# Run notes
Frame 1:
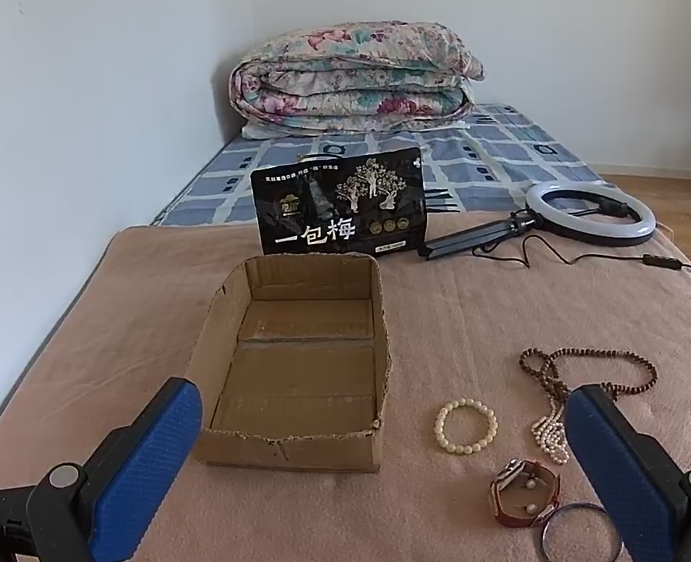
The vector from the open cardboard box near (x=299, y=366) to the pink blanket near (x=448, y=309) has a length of 194 mm.
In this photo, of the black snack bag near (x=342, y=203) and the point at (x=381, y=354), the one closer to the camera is the point at (x=381, y=354).
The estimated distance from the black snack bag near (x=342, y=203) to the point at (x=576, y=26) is 1583 mm.
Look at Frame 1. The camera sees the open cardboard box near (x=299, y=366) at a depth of 449 mm.
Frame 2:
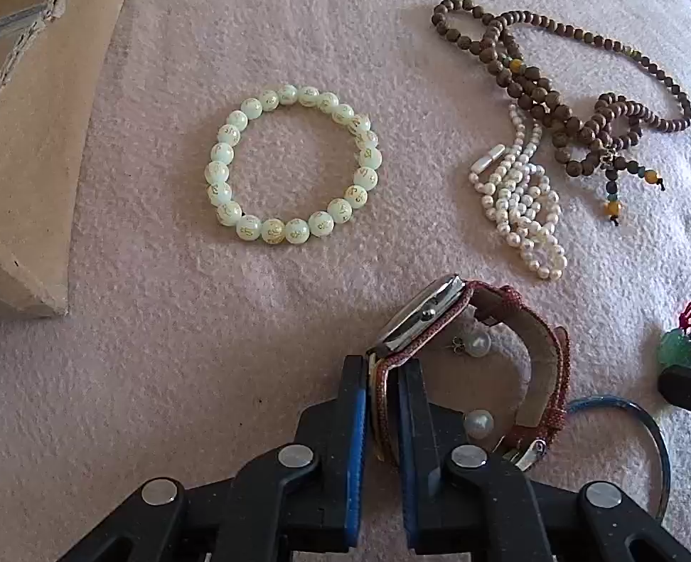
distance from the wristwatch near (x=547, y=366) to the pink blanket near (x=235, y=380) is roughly 88 mm
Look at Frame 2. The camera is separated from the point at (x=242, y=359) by 120 mm.
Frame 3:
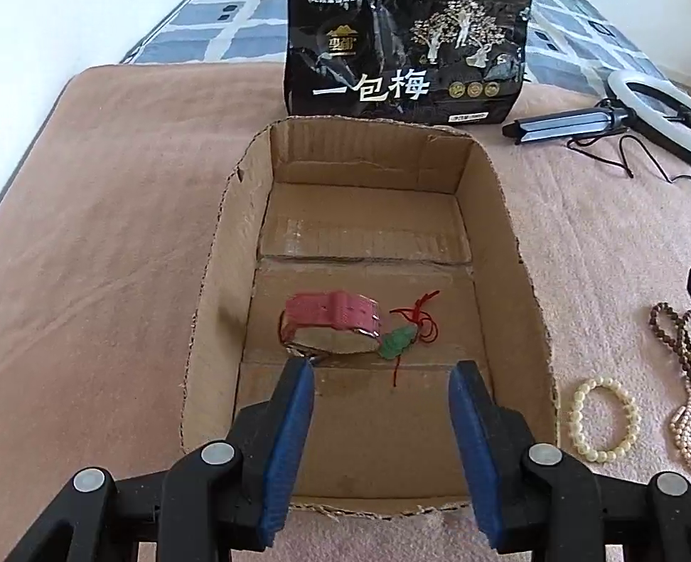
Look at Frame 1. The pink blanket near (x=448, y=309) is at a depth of 519 mm.
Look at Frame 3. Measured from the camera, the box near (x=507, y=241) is 262 mm away.
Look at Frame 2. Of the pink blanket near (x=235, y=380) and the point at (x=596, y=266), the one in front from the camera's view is the pink blanket near (x=235, y=380).
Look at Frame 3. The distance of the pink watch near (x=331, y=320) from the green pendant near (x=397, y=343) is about 69 mm.
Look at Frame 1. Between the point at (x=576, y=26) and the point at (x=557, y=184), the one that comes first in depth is the point at (x=557, y=184).
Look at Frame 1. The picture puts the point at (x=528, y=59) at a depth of 1522 mm.
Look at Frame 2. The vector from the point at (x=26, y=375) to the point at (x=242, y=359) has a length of 74 mm.
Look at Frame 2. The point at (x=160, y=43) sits 158 mm from the camera.
